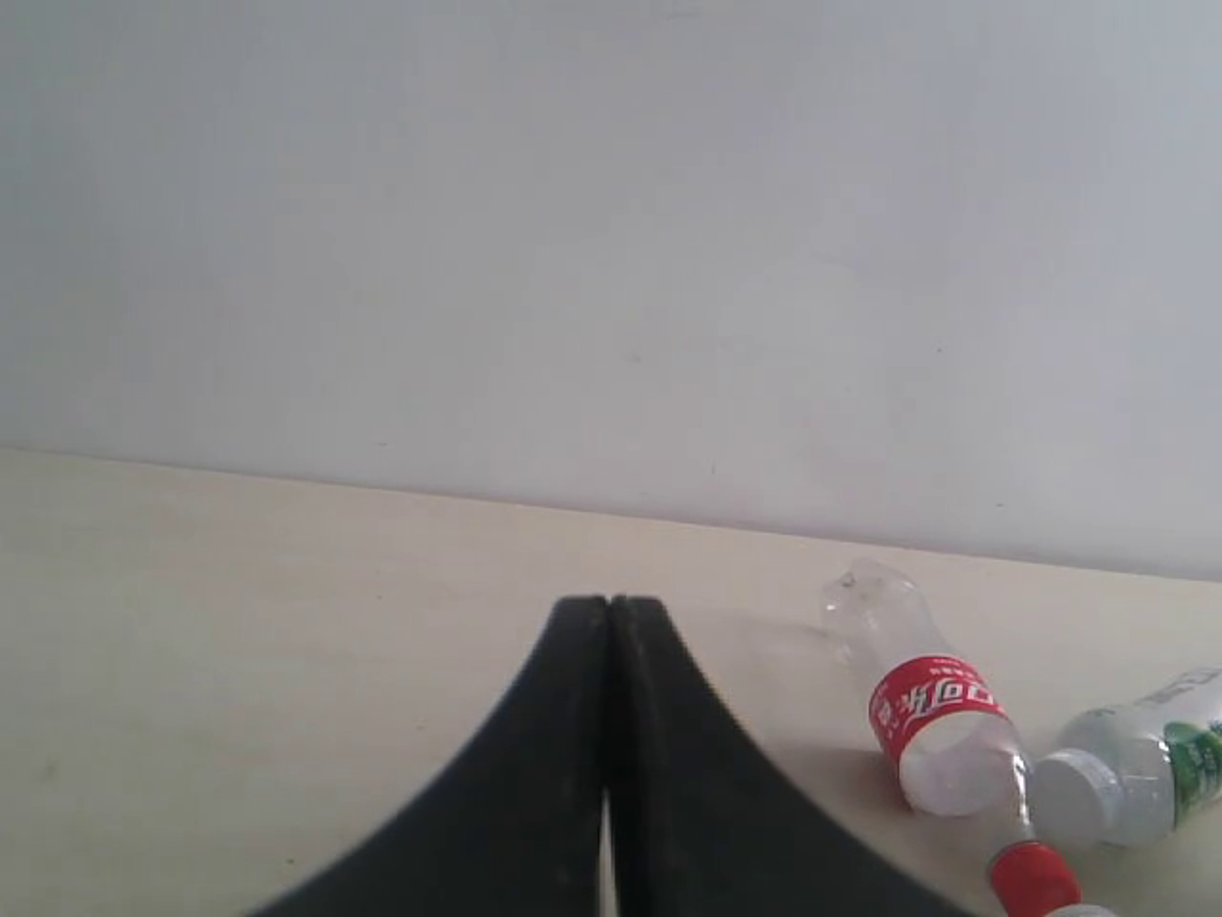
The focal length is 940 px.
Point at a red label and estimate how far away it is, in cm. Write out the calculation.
Location: (930, 688)
Edges: (871, 724), (980, 678)
Apparent size = sqrt((980 - 871)^2 + (724 - 678)^2) = 118 px
True size ≈ 5.8 cm
Distance = focal length * true size / apparent size = 940 * 5.8 / 118 = 46.2 cm
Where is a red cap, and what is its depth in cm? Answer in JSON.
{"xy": [1033, 883], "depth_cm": 38.2}
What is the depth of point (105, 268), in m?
0.622
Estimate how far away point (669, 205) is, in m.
0.642
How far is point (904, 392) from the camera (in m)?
0.719
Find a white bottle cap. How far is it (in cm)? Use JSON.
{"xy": [1075, 788], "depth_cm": 43.2}
